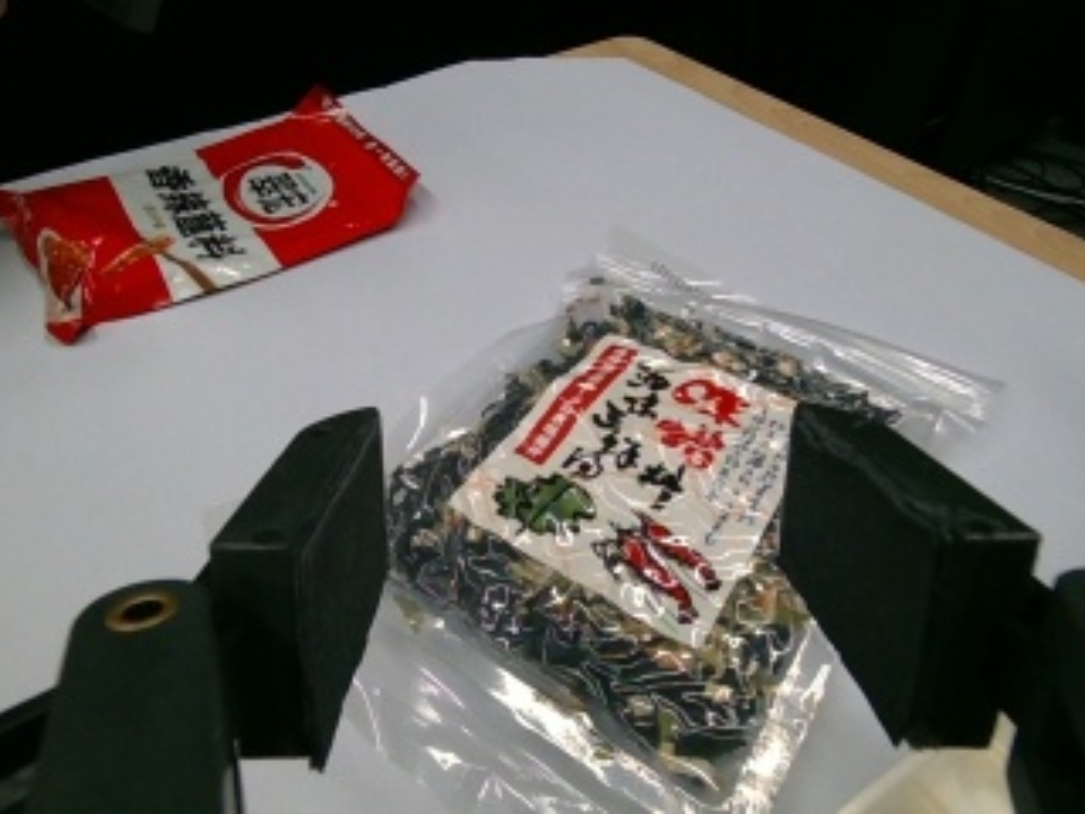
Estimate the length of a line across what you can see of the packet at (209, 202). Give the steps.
True size ≈ 21.2 cm
Edges: (31, 264), (383, 143)
Size in the image = √((383 - 31)² + (264 - 143)²) = 372 px
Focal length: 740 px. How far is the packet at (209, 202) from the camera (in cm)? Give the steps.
Distance = focal length · true size / size in the image = 740 · 21.2 / 372 = 42.2 cm
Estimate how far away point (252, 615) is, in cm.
6.9
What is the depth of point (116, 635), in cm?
6.2
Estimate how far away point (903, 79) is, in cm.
145.1
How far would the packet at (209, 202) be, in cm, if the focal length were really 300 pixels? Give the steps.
Distance = focal length · true size / size in the image = 300 · 21.2 / 372 = 17.1 cm
